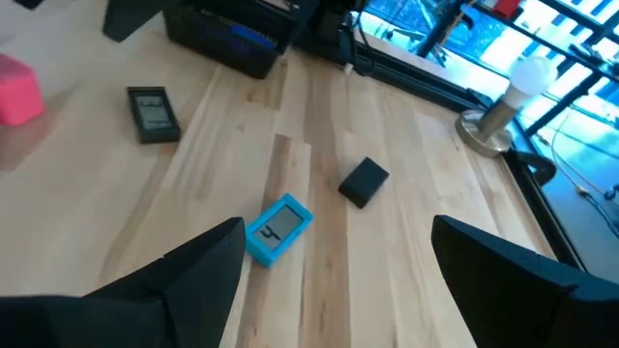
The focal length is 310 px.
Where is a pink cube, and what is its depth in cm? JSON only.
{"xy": [22, 106], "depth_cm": 24.3}
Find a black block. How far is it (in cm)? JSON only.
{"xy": [364, 180], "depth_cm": 34.6}
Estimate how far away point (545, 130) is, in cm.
326.6
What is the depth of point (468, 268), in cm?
8.6
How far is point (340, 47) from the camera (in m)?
0.520
